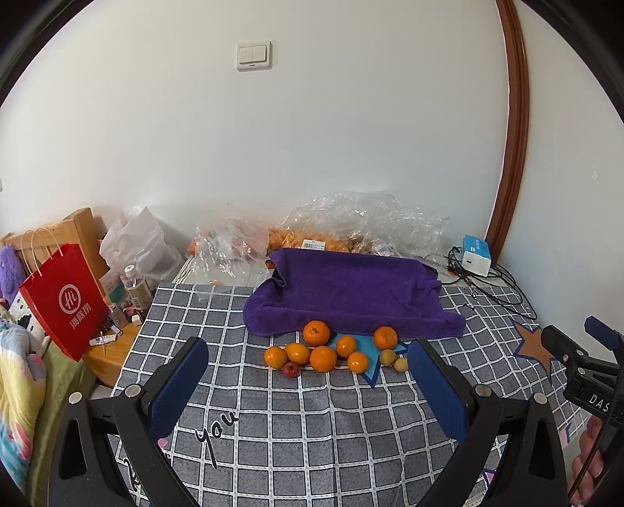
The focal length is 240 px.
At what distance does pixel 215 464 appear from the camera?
20.2cm

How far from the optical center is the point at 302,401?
0.29 m

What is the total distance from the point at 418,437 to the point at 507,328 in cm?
34.5

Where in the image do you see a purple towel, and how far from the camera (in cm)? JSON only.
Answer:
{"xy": [347, 293], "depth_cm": 47.7}

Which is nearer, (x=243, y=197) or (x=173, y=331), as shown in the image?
(x=173, y=331)

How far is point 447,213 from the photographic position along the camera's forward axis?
64.9 centimetres

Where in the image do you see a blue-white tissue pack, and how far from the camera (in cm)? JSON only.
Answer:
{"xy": [477, 256], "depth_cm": 54.1}

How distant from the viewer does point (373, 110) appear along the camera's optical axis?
50.1cm

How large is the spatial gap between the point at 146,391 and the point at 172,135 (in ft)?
2.31

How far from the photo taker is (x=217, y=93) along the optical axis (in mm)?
466

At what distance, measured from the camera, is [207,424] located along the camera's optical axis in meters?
0.24

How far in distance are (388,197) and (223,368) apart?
0.57 m

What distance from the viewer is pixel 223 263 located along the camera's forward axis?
1.633ft

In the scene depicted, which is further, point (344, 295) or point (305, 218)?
point (305, 218)

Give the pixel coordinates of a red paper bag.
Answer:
[64,300]

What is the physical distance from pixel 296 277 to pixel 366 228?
0.793ft

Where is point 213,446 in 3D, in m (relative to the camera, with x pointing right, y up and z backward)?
(-0.118, -0.217, -0.221)

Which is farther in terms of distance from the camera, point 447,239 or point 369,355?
point 447,239

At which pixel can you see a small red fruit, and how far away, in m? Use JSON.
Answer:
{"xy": [291, 369], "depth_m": 0.316}

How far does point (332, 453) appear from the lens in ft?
0.74

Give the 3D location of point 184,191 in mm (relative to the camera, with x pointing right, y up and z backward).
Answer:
(-365, 233, -612)

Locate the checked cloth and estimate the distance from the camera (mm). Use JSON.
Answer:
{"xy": [296, 437], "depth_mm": 243}
